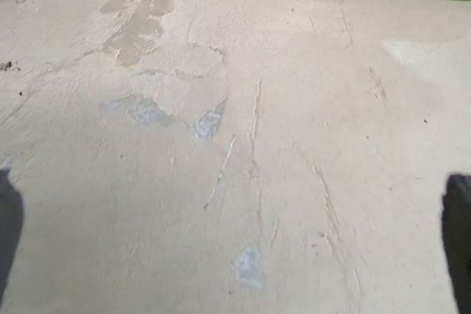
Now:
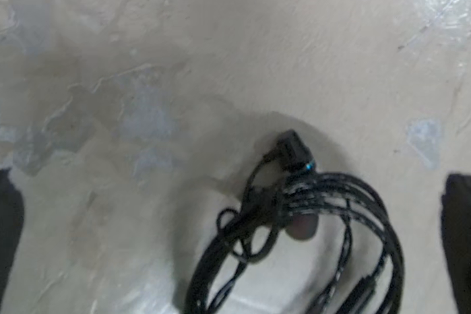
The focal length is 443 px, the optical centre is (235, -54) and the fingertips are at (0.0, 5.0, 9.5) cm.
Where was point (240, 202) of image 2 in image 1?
out of view
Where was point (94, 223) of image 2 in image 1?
out of view
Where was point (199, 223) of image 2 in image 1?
out of view
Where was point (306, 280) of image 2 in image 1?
out of view
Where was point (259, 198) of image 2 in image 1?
out of view
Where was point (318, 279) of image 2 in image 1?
out of view
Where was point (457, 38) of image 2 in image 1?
[244, 172]
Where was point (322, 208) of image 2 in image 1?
out of view
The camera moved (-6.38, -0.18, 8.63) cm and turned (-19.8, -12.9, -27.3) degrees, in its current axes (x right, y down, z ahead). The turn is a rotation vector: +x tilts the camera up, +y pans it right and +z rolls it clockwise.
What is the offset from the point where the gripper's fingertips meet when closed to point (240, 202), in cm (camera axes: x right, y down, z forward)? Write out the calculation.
Same point in image 1: out of view, so can't triangulate
Depth ≈ 14.8 cm
Right of the camera ≈ 0.2 cm
Down from the camera ≈ 8.0 cm
From the fingertips = (right, down, depth) - fingertips = (0.2, 8.0, 14.8) - (0.0, 5.0, 9.5) = (0.2, 3.0, 5.3) cm
Between the fingers? no
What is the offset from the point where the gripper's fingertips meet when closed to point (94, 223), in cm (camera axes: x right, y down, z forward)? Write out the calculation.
Same point in image 1: out of view, so can't triangulate
Depth ≈ 13.6 cm
Right of the camera ≈ -4.3 cm
Down from the camera ≈ 8.0 cm
From the fingertips = (right, down, depth) - fingertips = (-4.3, 8.0, 13.6) - (0.0, 5.0, 9.5) = (-4.3, 3.0, 4.1) cm
Between the fingers? no
